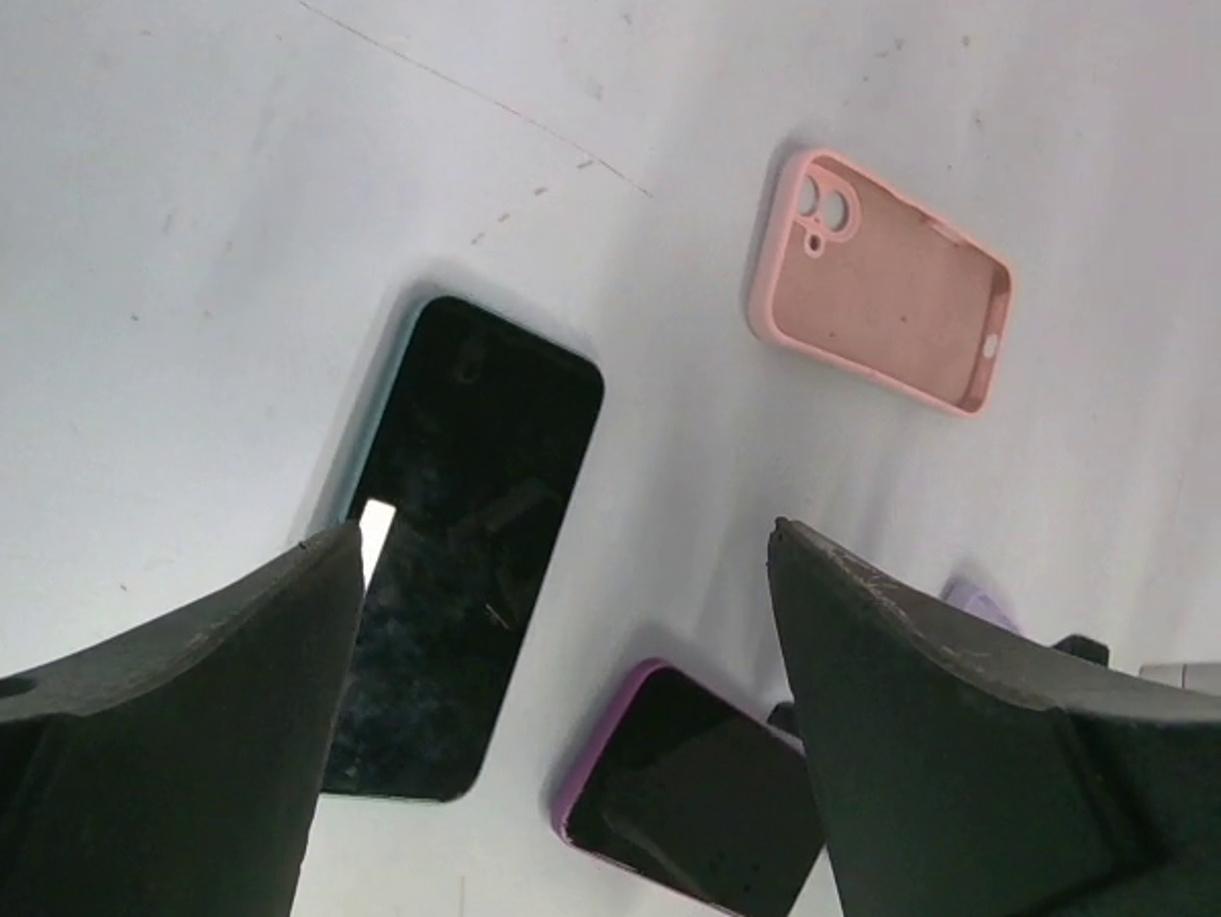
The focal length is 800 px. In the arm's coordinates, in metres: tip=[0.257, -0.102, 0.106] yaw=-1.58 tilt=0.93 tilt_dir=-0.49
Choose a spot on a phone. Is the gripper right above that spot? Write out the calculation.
Phone: at (682, 791)
Where the gripper would land: (401, 488)
Error right in the image ≈ 0.110 m
Error up in the image ≈ -0.126 m
Image right, in the arm's axes = (cos(yaw), sin(yaw)) = (cos(-1.58), sin(-1.58)) = (-0.009, -1.000)
Image up, in the arm's axes = (-sin(yaw), cos(yaw)) = (1.000, -0.009)
Move = error right · image right + error up · image up = 0.110 · (-0.009, -1.000) + (-0.126) · (1.000, -0.009) = (-0.127, -0.109) m
Target = tip + move = (0.257, -0.102) + (-0.127, -0.109) = (0.130, -0.211) m
Distance to move = √((-0.127)² + (-0.109)²) = 0.167 m
Lined up (within 0.02 m)? 0.167 ≥ 0.02, so no
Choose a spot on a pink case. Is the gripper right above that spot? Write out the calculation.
Pink case: at (868, 284)
Where the gripper would land: (401, 488)
Error right in the image ≈ 0.205 m
Error up in the image ≈ 0.068 m
Image right, in the arm's axes = (cos(yaw), sin(yaw)) = (cos(-1.58), sin(-1.58)) = (-0.009, -1.000)
Image up, in the arm's axes = (-sin(yaw), cos(yaw)) = (1.000, -0.009)
Move = error right · image right + error up · image up = 0.205 · (-0.009, -1.000) + 0.068 · (1.000, -0.009) = (0.066, -0.206) m
Target = tip + move = (0.257, -0.102) + (0.066, -0.206) = (0.323, -0.308) m
Distance to move = √(0.066² + (-0.206)²) = 0.216 m
Lined up (within 0.02 m)? 0.216 ≥ 0.02, so no
